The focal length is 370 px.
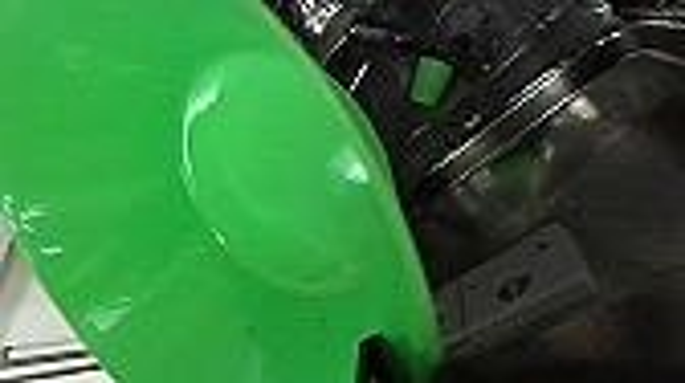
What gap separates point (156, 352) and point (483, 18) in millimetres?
833

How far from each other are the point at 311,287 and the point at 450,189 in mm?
532

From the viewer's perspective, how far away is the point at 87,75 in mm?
156

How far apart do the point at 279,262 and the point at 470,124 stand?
62.4 cm

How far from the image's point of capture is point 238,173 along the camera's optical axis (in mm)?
188

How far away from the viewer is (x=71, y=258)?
0.18m

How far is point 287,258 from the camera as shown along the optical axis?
187 mm

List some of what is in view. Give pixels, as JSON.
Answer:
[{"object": "dishwasher", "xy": [532, 152]}]

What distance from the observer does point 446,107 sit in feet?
2.52

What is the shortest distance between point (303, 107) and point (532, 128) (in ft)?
1.72

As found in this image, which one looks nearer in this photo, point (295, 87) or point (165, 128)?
point (295, 87)

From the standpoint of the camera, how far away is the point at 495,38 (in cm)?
73.7

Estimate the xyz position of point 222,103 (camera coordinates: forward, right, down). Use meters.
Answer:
(0.173, -0.056, -0.041)

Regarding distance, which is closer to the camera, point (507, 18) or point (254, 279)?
point (254, 279)

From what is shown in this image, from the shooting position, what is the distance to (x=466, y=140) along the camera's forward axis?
2.214 ft

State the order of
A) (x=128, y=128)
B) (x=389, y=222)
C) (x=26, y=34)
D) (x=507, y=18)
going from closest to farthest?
(x=389, y=222)
(x=26, y=34)
(x=128, y=128)
(x=507, y=18)

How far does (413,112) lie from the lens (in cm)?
82.5

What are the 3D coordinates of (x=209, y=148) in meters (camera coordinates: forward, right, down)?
(0.189, -0.067, -0.022)
